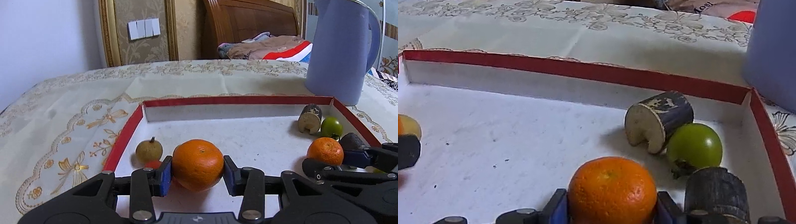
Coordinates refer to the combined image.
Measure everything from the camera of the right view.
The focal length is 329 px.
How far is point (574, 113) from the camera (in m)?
0.249
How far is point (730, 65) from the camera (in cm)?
36.2
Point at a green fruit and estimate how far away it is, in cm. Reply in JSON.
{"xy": [694, 146], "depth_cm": 18.2}
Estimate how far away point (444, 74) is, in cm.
26.6
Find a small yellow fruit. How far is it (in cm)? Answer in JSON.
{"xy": [412, 125], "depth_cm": 19.8}
